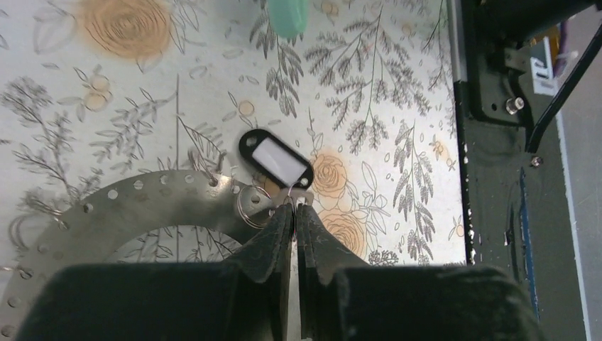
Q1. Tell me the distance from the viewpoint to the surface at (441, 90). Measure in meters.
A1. about 0.243 meters

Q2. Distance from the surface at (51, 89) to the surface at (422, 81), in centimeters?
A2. about 23.6 centimeters

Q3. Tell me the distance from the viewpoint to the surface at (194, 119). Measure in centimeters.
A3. about 17.0 centimeters

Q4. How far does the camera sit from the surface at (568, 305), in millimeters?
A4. about 253 millimeters

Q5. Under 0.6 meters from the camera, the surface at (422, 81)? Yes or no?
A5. yes

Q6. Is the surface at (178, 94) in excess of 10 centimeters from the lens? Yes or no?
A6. yes

